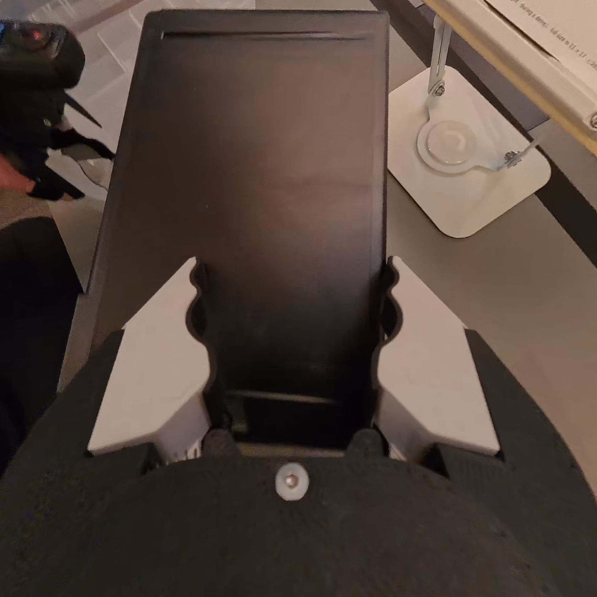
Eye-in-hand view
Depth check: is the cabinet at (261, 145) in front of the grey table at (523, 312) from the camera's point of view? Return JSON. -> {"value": true}
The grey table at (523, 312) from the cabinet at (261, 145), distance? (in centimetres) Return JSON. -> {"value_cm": 35.8}
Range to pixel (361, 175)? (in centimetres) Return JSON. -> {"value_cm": 15.1}
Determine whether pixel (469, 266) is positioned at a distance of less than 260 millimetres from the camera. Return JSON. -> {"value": false}
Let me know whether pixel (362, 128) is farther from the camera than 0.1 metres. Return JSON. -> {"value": true}
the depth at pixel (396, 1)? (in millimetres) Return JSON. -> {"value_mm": 416}
